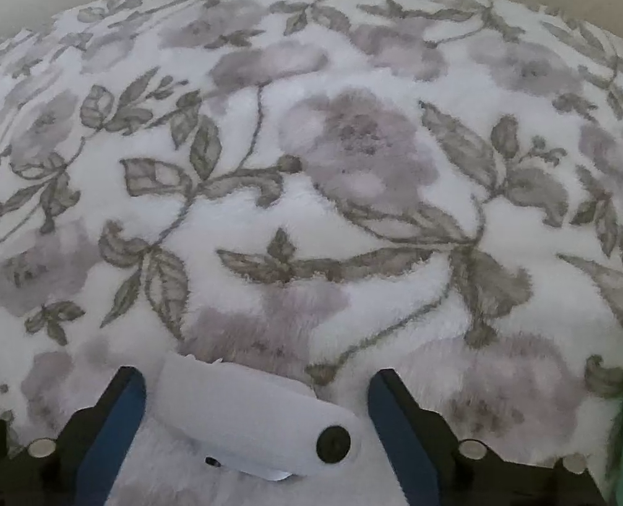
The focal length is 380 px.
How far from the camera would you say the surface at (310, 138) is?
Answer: Close to 16.9 centimetres.
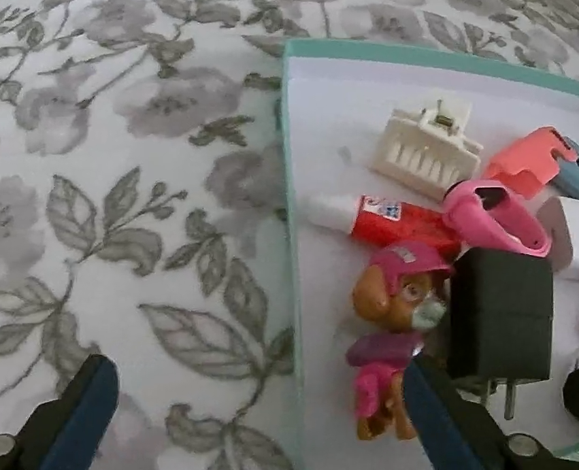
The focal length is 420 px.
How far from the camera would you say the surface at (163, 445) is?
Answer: Close to 15.7 centimetres.
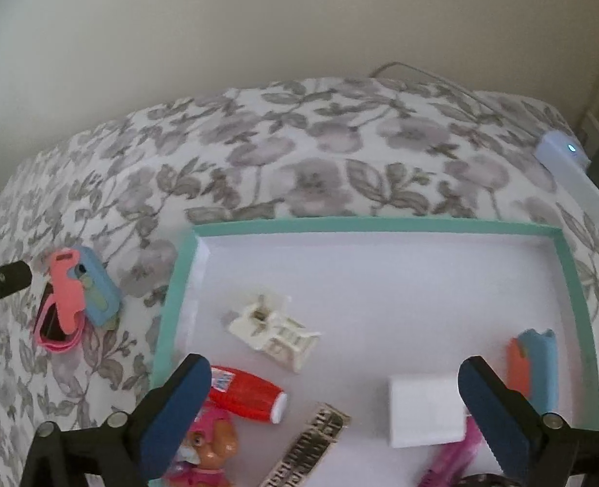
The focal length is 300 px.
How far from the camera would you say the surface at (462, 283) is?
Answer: Close to 18.8 centimetres.
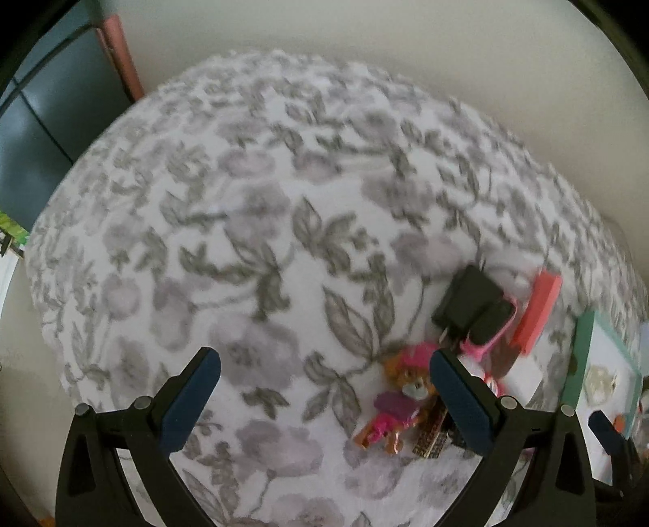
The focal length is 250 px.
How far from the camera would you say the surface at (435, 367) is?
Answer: Close to 10.4 centimetres.
